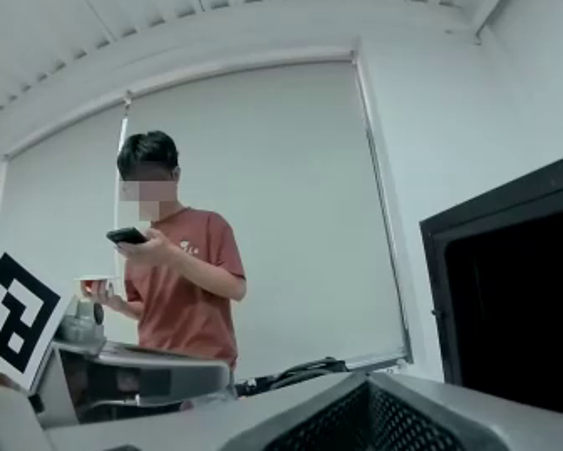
State how much farther from the camera the spot at pixel (x=181, y=49) is than the spot at pixel (x=181, y=334). Around 0.92 m, I think.
Which one is closer up, the spot at pixel (x=553, y=175) or the spot at pixel (x=262, y=242)? The nearer one is the spot at pixel (x=553, y=175).
Work out which of the spot at pixel (x=414, y=168) and the spot at pixel (x=352, y=109) is closer to the camera. It's the spot at pixel (x=414, y=168).
How far does the camera sit from the spot at pixel (x=510, y=146)? It's roughly 1.13 m from the lens.
